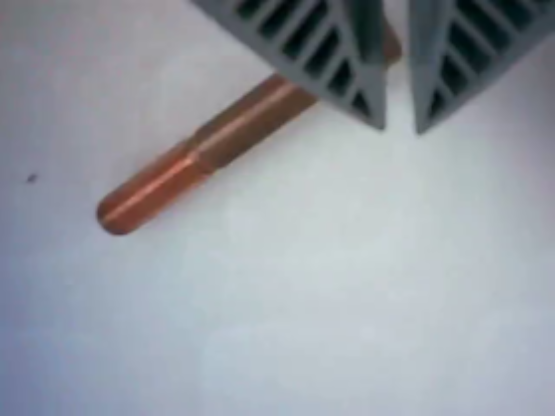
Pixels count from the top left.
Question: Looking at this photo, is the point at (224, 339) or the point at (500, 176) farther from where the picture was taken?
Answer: The point at (500, 176)

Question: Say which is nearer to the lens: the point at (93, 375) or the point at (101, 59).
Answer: The point at (93, 375)

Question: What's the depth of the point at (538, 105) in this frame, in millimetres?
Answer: Approximately 210 mm

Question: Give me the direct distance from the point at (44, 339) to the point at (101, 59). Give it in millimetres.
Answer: Approximately 150 mm

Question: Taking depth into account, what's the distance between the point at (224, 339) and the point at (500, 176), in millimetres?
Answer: Approximately 157 mm

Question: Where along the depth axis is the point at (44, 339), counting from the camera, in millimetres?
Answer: Approximately 161 mm

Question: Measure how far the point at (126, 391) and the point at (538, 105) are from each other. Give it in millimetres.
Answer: Approximately 241 mm

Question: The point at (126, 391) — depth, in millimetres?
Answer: Approximately 153 mm

